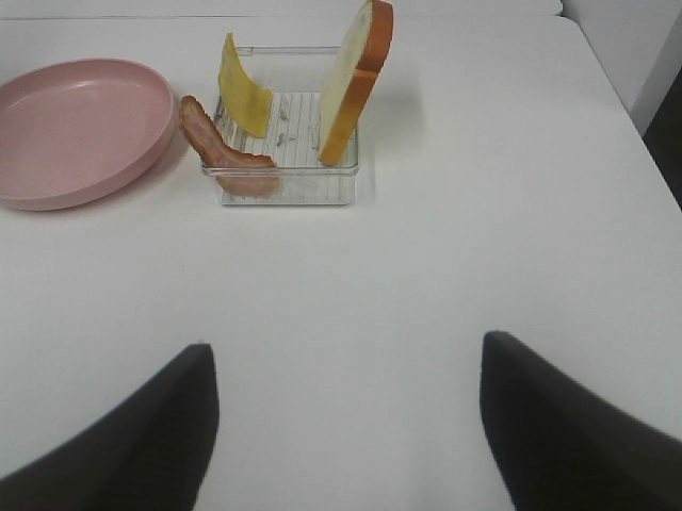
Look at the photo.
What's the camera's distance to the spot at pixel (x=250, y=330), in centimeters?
about 39.3 cm
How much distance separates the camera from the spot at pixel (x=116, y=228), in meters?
about 0.461 m
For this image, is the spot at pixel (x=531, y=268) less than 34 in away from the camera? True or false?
true
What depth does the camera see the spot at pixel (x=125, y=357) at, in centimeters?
about 38.2 cm
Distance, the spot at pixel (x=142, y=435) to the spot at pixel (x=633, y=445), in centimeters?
about 7.0 cm
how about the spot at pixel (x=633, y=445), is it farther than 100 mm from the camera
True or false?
false
